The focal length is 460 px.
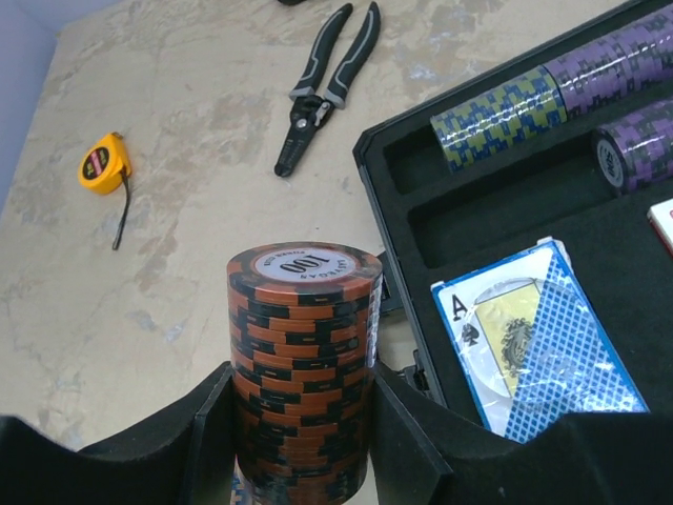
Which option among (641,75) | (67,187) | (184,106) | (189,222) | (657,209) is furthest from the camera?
(67,187)

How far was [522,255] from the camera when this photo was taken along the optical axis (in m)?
0.23

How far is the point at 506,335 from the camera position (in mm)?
221

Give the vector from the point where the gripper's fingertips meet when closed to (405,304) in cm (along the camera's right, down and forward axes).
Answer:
(4.9, -0.9, 11.2)

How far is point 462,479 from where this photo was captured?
0.203 ft

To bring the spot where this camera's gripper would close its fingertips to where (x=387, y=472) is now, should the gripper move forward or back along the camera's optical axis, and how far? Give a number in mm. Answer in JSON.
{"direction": "back", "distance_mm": 34}

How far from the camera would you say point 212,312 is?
37.5 centimetres

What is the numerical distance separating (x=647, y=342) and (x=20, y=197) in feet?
2.12

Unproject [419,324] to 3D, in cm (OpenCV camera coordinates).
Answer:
(4.5, 4.0, 25.3)

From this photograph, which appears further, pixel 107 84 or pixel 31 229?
pixel 107 84

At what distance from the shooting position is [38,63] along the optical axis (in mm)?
647

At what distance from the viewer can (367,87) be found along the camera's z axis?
15.35 inches

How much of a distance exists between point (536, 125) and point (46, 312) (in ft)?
1.58

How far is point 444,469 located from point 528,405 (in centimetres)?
16.4

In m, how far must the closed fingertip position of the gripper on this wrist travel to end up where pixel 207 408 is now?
0.05

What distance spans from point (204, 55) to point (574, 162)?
0.40 metres

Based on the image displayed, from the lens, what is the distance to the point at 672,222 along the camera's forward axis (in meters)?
0.22

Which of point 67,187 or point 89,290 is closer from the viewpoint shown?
point 89,290

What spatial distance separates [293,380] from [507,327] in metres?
0.15

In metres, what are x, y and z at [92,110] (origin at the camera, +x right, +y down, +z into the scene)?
(-0.304, -0.176, 0.550)

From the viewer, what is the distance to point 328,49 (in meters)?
0.41

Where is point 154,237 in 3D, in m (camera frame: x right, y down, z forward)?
(-0.177, -0.015, 0.432)

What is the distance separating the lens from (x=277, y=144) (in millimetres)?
409

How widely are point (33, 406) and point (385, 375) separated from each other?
44.6 cm

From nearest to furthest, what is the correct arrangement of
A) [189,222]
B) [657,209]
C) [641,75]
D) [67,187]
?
[657,209] → [641,75] → [189,222] → [67,187]

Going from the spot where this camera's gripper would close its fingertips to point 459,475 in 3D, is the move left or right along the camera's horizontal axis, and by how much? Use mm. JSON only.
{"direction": "right", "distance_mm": 27}

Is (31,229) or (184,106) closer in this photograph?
(184,106)
